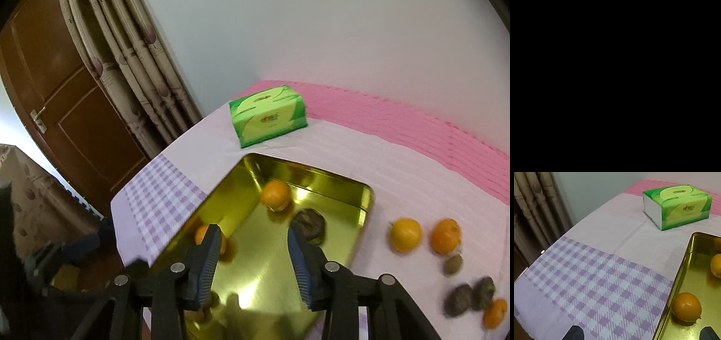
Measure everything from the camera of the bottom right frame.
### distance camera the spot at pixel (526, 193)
Roughly 95 cm from the viewpoint.

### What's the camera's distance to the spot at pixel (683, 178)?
Looks like 53 cm.

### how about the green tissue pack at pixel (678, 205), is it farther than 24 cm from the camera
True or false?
true

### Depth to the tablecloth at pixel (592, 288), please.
It's roughly 29 cm from the lens.

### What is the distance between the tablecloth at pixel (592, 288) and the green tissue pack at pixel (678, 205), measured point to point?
My estimate is 25 cm.

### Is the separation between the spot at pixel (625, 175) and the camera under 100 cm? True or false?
true

